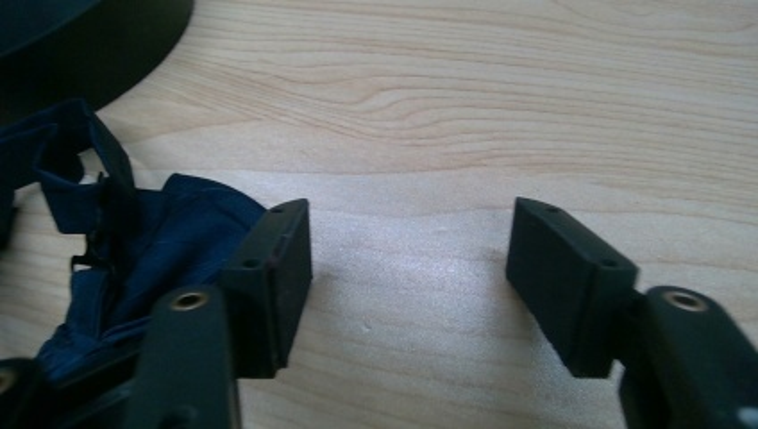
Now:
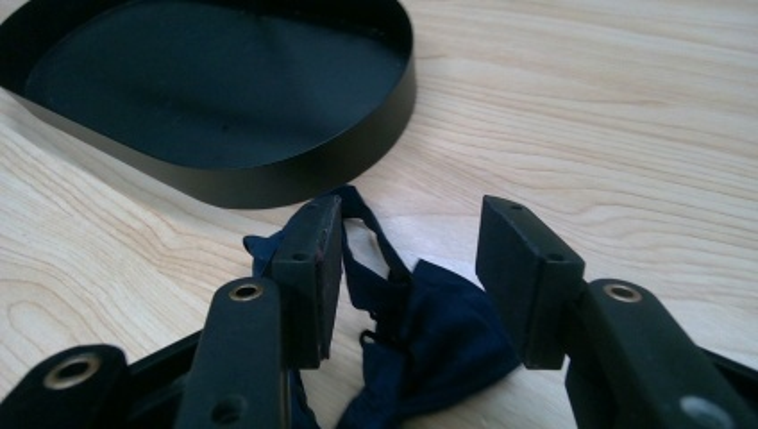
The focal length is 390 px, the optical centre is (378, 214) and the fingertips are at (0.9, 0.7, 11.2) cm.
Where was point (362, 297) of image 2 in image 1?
[73, 220]
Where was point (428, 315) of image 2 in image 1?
[165, 229]
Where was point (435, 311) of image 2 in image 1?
[177, 223]
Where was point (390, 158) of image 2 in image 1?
[158, 75]
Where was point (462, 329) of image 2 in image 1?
[204, 237]
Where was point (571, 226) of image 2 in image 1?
[353, 115]
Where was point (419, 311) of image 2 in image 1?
[158, 227]
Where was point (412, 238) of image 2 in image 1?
[173, 156]
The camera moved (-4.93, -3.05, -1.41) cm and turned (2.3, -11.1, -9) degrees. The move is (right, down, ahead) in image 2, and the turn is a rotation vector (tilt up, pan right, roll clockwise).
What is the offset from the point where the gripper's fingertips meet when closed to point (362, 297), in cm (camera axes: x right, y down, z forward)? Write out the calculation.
Same point in image 1: (73, 220)
Lens distortion: small
Without the rotation = (73, 220) rotated by (-2.3, 11.1, 9) degrees = (181, 197)
Shift in x = 181 - 362 = -181 px
Pixels from centre = 181 - 378 = -197 px
Depth = (focal length * move right - pixels from centre * move ahead) / shift = (390 * (-4.93) - (-197) * (-1.41)) / (-181) = (-1922.7 - 277.77) / (-181) = -2200.47 / (-181) = 12.2 cm
Right of the camera = (x - centre x) * depth / focal length = (362 - 378) * 12.2 / 390 = -0.5 cm
Down from the camera = (y - centre y) * depth / focal length = (297 - 214) * 12.2 / 390 = 2.6 cm
Offset = (right, down, depth) - fingertips = (-0.5, 2.6, 12.2) - (0.9, 0.7, 11.2) = (-1.4, 1.9, 1.0) cm
Between the fingers? no
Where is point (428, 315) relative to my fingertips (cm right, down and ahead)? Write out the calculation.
Same point in image 1: (165, 229)
Lens distortion: small
Without the rotation = (165, 229) rotated by (-2.3, 11.1, 9) degrees = (253, 218)
Shift in x = 253 - 428 = -175 px
Pixels from centre = 253 - 378 = -125 px
Depth = (focal length * move right - pixels from centre * move ahead) / shift = (390 * (-4.93) - (-125) * (-1.41)) / (-175) = (-1922.7 - 176.25) / (-175) = -2098.95 / (-175) = 12.0 cm
Right of the camera = (x - centre x) * depth / focal length = (428 - 378) * 12.0 / 390 = 1.5 cm
Down from the camera = (y - centre y) * depth / focal length = (315 - 214) * 12.0 / 390 = 3.1 cm
Offset = (right, down, depth) - fingertips = (1.5, 3.1, 12.0) - (0.9, 0.7, 11.2) = (0.6, 2.4, 0.8) cm
Between the fingers? no
